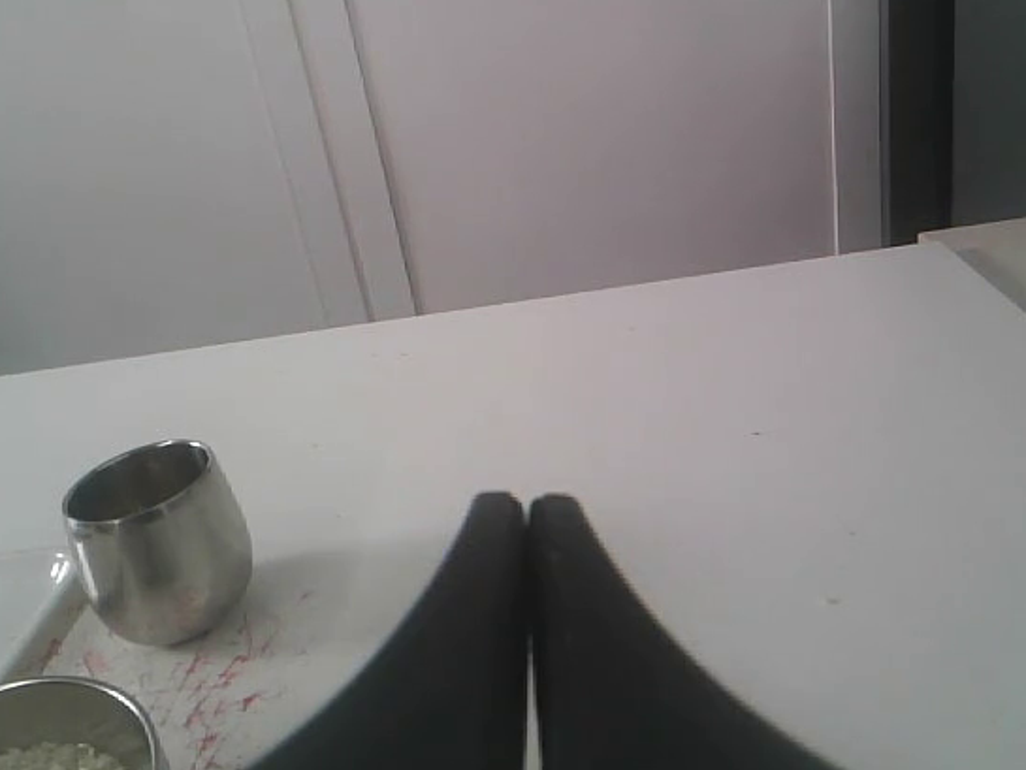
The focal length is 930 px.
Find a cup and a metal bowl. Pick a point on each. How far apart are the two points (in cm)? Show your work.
Cup: at (155, 522), depth: about 41.7 cm
Metal bowl: at (63, 710), depth: about 32.9 cm
Gap across the image: about 4.6 cm
Depth gap = 41.7 - 32.9 = 8.8 cm
Straight-line distance = sqrt(gap across the image^2 + depth gap^2) = sqrt(4.6^2 + 8.8^2) = 9.9 cm
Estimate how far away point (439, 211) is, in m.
1.16
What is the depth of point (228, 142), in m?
1.12
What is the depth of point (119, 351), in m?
1.24
